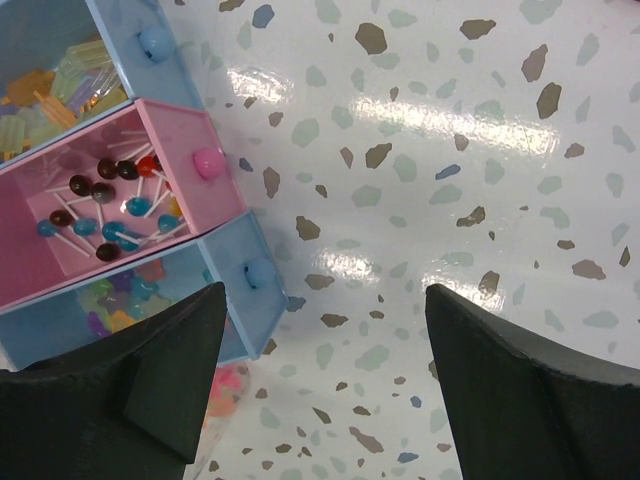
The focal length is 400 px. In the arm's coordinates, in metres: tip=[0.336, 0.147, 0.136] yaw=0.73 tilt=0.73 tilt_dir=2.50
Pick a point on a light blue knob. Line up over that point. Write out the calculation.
Light blue knob: pixel (258, 269)
Where the gripper would land: (358, 242)
Offset right in the picture ≈ -0.057 m
Offset up in the picture ≈ -0.012 m
Picture right, in the arm's axes = (cos(yaw), sin(yaw)) = (cos(0.73), sin(0.73)) = (0.745, 0.667)
Picture up, in the arm's axes = (-sin(yaw), cos(yaw)) = (-0.667, 0.745)
Move = offset right * picture right + offset up * picture up = -0.057 * (0.745, 0.667) + (-0.012) * (-0.667, 0.745) = (-0.034, -0.047) m
Goal = tip + move = (0.336, 0.147) + (-0.034, -0.047) = (0.302, 0.100) m
Length of the move = sqrt((-0.034)^2 + (-0.047)^2) = 0.058 m
Lined up before the move (within 0.02 m)? 0.058 >= 0.02, so no
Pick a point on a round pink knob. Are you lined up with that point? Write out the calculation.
Round pink knob: pixel (210, 162)
Where the gripper would land: (358, 242)
Offset right in the picture ≈ -0.084 m
Offset up in the picture ≈ 0.052 m
Picture right, in the arm's axes = (cos(yaw), sin(yaw)) = (cos(0.73), sin(0.73)) = (0.745, 0.667)
Picture up, in the arm's axes = (-sin(yaw), cos(yaw)) = (-0.667, 0.745)
Move = offset right * picture right + offset up * picture up = -0.084 * (0.745, 0.667) + 0.052 * (-0.667, 0.745) = (-0.097, -0.017) m
Goal = tip + move = (0.336, 0.147) + (-0.097, -0.017) = (0.239, 0.130) m
Length of the move = sqrt((-0.097)^2 + (-0.017)^2) = 0.098 m
Lined up (within 0.02 m)? 0.098 >= 0.02, so no
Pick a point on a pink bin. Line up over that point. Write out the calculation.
Pink bin: pixel (38, 264)
Where the gripper would land: (358, 242)
Offset right in the picture ≈ -0.235 m
Offset up in the picture ≈ -0.020 m
Picture right, in the arm's axes = (cos(yaw), sin(yaw)) = (cos(0.73), sin(0.73)) = (0.745, 0.667)
Picture up, in the arm's axes = (-sin(yaw), cos(yaw)) = (-0.667, 0.745)
Move = offset right * picture right + offset up * picture up = -0.235 * (0.745, 0.667) + (-0.020) * (-0.667, 0.745) = (-0.162, -0.172) m
Goal = tip + move = (0.336, 0.147) + (-0.162, -0.172) = (0.174, -0.025) m
Length of the move = sqrt((-0.162)^2 + (-0.172)^2) = 0.236 m
Lined up before the move (within 0.02 m)? 0.236 >= 0.02, so no
